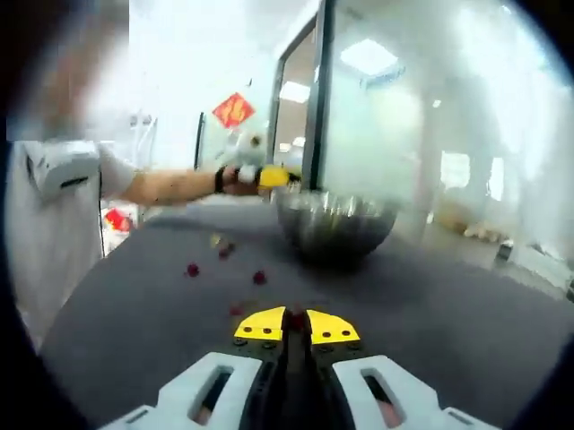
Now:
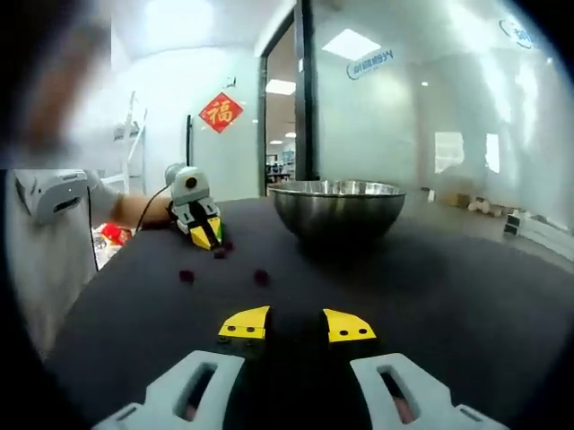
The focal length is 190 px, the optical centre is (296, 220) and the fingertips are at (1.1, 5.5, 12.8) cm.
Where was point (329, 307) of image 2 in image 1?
[313, 308]
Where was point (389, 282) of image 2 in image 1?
[376, 293]
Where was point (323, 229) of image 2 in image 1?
[319, 239]
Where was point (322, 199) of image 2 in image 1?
[321, 210]
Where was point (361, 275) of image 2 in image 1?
[350, 285]
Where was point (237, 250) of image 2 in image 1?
[239, 250]
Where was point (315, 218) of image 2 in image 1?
[313, 227]
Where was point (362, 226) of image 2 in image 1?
[356, 239]
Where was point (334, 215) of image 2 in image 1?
[331, 226]
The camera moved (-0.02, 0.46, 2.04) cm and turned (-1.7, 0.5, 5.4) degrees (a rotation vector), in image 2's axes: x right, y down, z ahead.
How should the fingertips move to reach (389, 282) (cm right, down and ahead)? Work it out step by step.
Same point in image 1: (376, 293)
Lens distortion: large, but it mostly cancels out here
With the camera's turn undone = (376, 293) rotated by (1.7, -0.5, -5.4) degrees = (379, 279)
Shift in x = 379 - 389 = -10 px
Pixels from centre = 379 - 296 = 83 px
Depth = (focal length * move right - pixels from centre * move ahead) / shift = (190 * (-0.02) - 83 * 2.04) / (-10) = (-3.8 - 169.32) / (-10) = -173.12 / (-10) = 17.3 cm
Right of the camera: about 9.7 cm
Down from the camera: about 6.5 cm
From the fingertips = (right, down, depth) - fingertips = (9.7, 6.5, 17.3) - (1.1, 5.5, 12.8) = (8.6, 1.0, 4.5) cm
Between the fingers? no
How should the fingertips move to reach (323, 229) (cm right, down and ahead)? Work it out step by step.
Same point in image 1: (319, 239)
Lens distortion: small
With the camera's turn undone = (319, 239) rotated by (1.7, -0.5, -5.4) degrees = (319, 231)
Shift in x = 319 - 323 = -4 px, too small to triangulate
Estimated depth: about 20.6 cm
Right of the camera = (x - centre x) * depth / focal length = (323 - 296) * 20.6 / 190 = 2.9 cm
Down from the camera = (y - centre y) * depth / focal length = (229 - 220) * 20.6 / 190 = 1.0 cm
From the fingertips = (right, down, depth) - fingertips = (2.9, 1.0, 20.6) - (1.1, 5.5, 12.8) = (1.8, -4.5, 7.8) cm
Between the fingers? no
